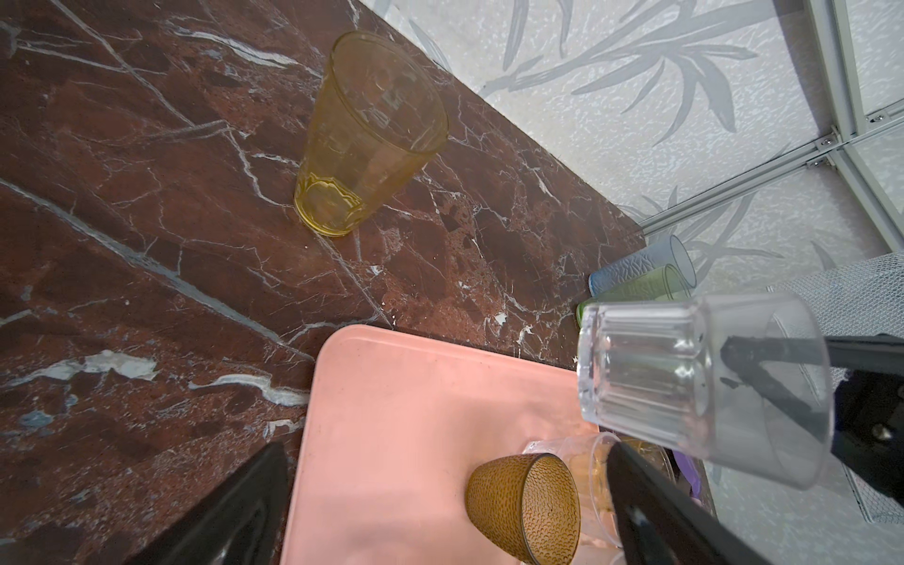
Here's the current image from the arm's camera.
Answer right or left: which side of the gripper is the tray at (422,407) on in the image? left
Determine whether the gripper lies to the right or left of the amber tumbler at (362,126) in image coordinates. right
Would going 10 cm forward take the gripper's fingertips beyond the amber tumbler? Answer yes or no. no
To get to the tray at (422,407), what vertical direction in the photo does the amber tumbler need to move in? down
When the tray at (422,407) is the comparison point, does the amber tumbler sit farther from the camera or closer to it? closer
